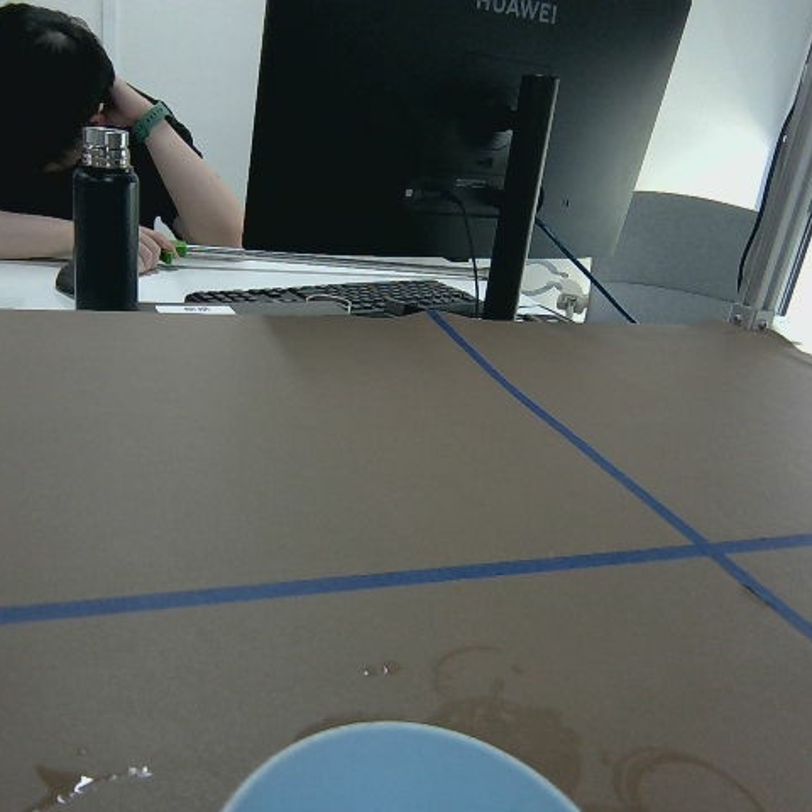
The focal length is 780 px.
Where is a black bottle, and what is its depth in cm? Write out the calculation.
Pixel: (105, 220)
Edge pixels: (73, 218), (137, 218)
Span in the image = 137 - 73 = 64 px
Real span ~ 6.9 cm
Distance from the camera = focal length * real span / span in the image = 780 * 6.9 / 64 = 84.1 cm
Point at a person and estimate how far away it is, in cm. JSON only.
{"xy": [38, 136], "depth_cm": 115.4}
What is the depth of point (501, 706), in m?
0.292
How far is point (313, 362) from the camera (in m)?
0.608
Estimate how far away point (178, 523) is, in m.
0.379
